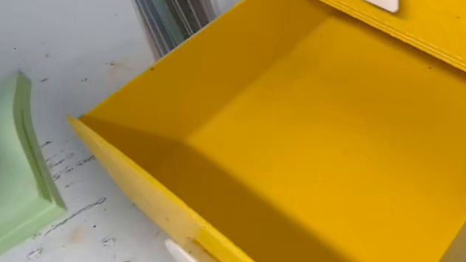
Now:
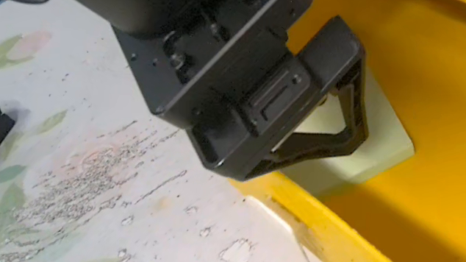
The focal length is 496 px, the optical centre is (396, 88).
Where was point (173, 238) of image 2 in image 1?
out of view
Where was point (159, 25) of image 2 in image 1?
moved
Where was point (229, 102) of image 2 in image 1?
moved
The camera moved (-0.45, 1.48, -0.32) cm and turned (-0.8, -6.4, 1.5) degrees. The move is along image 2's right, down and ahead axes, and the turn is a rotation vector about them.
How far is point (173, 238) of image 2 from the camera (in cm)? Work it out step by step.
In image 1: out of view, so can't triangulate
Depth ≈ 35.5 cm
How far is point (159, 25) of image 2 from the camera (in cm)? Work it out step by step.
In image 1: it moved, so can't triangulate
Depth ≈ 17.7 cm
